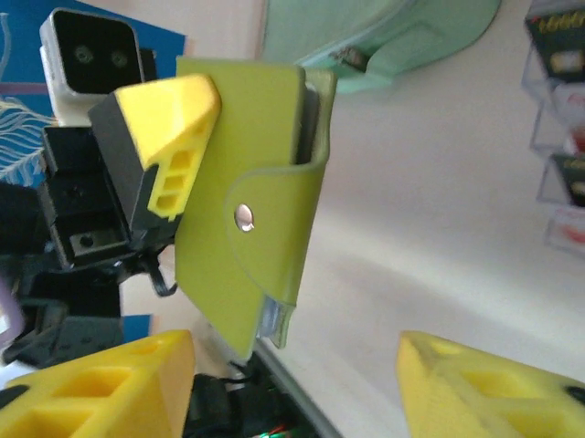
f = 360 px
Query: To aim the TCP right at the card holder at pixel (246, 182), is that up or down in the image?
Result: Up
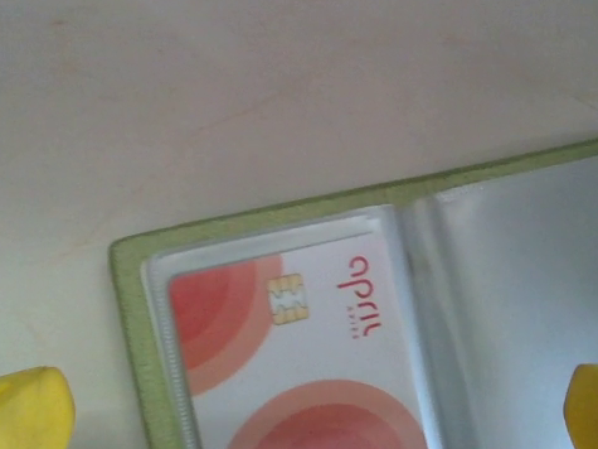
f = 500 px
Query: To aim the TCP right at the credit card at pixel (297, 411), is that up or down in the image?
Result: Down
